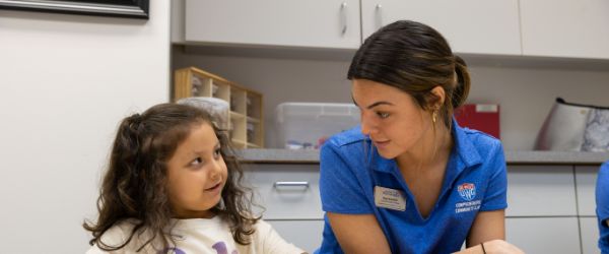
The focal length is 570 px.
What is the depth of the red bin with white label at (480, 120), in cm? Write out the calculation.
Endpoints: (455, 118), (500, 118)
Physical span ≈ 21.3 cm
Span in the image = 500 - 455 = 45 px
Depth = focal length * physical span / span in the image = 570 * 21.3 / 45 = 269.8 cm
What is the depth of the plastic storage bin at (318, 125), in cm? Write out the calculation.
Endpoints: (276, 122), (359, 122)
Physical span ≈ 34.9 cm
Span in the image = 359 - 276 = 83 px
Depth = focal length * physical span / span in the image = 570 * 34.9 / 83 = 239.7 cm
